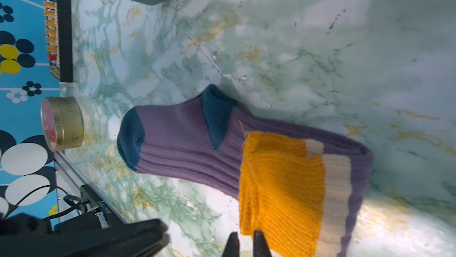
sideways move to the gold tin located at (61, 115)	32.8 cm left
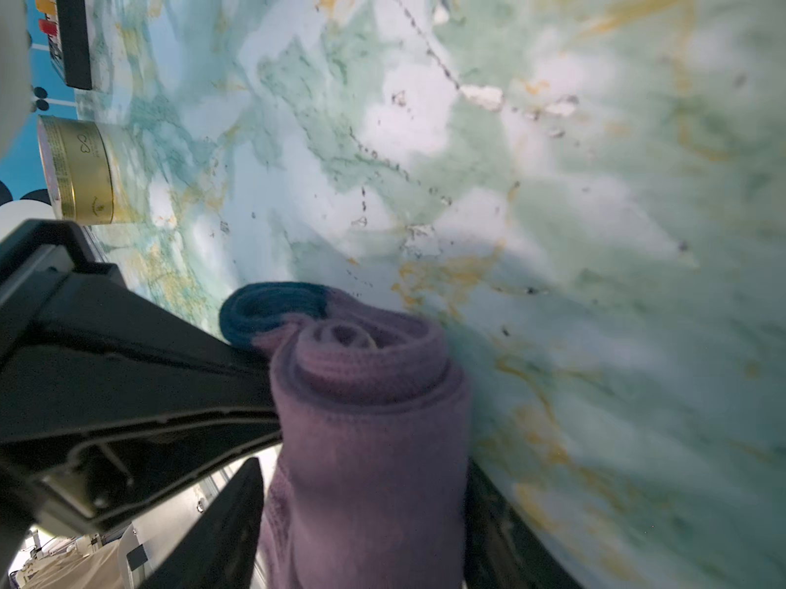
sideways move to the gold tin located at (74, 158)	25.6 cm left
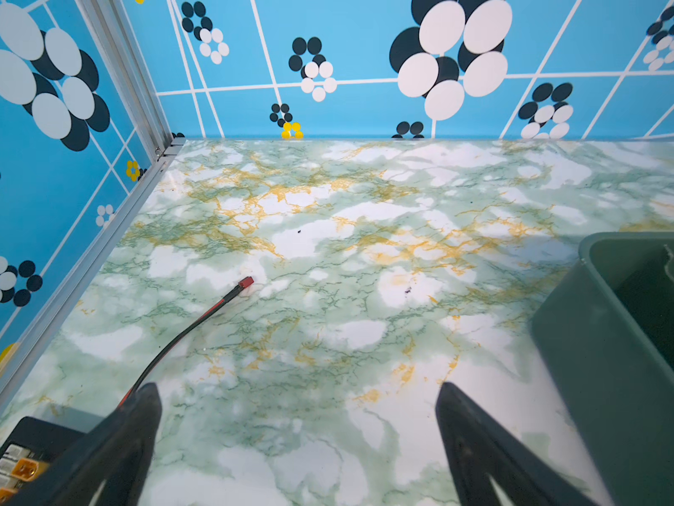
sideways move to the dark green plastic divider tray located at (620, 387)	18.2 cm right
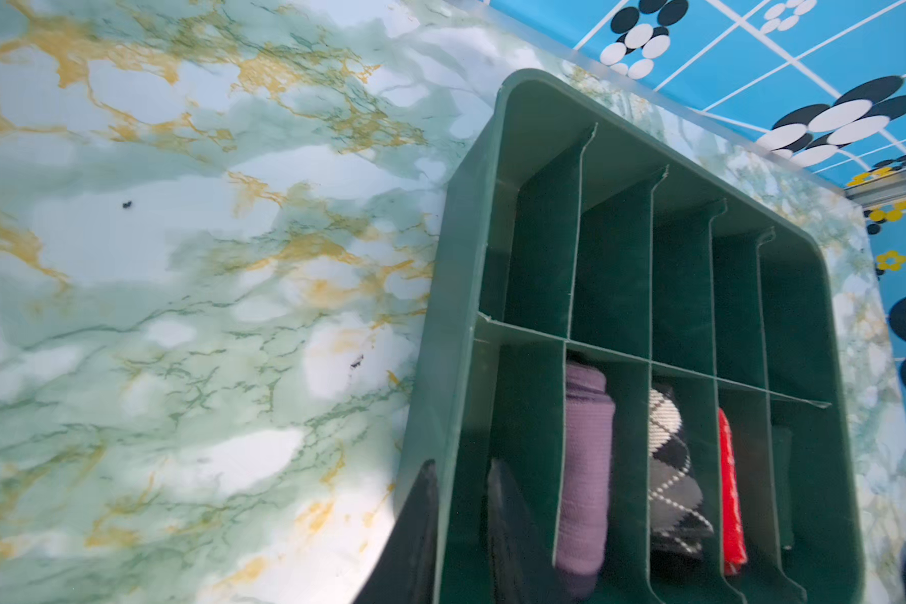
sideways move to the dark green plastic divider tray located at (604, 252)	10.1 cm right
